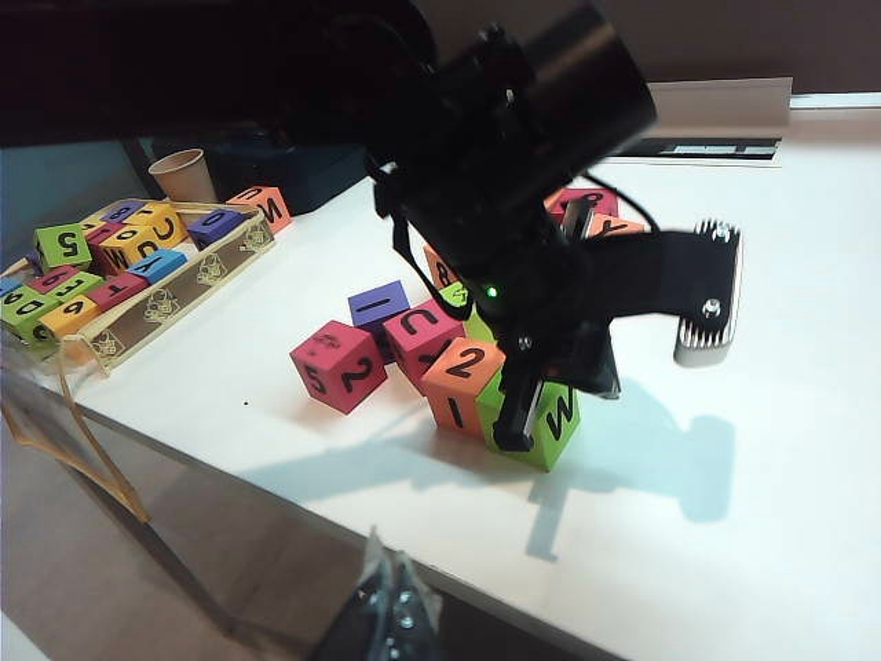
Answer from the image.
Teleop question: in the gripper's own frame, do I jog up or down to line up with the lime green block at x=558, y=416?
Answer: It's down in the gripper's frame.
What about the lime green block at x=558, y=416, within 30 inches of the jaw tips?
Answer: Yes.
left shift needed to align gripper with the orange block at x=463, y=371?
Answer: No.
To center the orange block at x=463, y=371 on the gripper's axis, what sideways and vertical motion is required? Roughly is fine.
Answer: Go 1 centimetre to the right and 18 centimetres down.
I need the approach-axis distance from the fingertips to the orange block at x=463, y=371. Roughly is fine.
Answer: 30 centimetres more.
